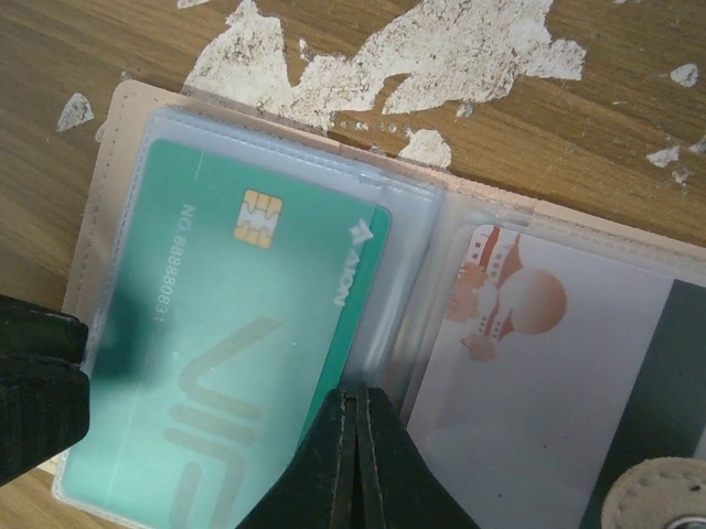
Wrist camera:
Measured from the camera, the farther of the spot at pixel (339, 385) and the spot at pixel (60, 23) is the spot at pixel (60, 23).
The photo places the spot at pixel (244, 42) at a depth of 4.1 in.
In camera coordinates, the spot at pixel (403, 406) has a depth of 3.6 in.
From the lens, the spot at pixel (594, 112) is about 3.4 in away.
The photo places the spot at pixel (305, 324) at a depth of 3.6 in.
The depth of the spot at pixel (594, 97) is 3.4 in.
